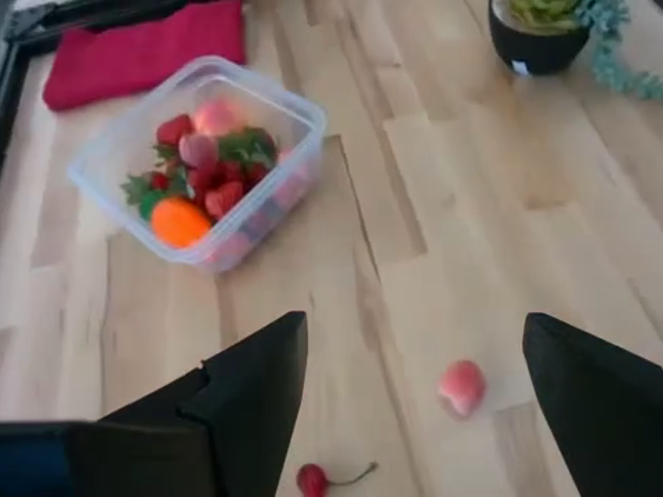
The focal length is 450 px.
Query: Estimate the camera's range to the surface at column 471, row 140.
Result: Around 41.3 cm
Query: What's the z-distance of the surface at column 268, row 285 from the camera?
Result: Around 38.1 cm
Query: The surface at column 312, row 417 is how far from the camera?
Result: Around 31.6 cm
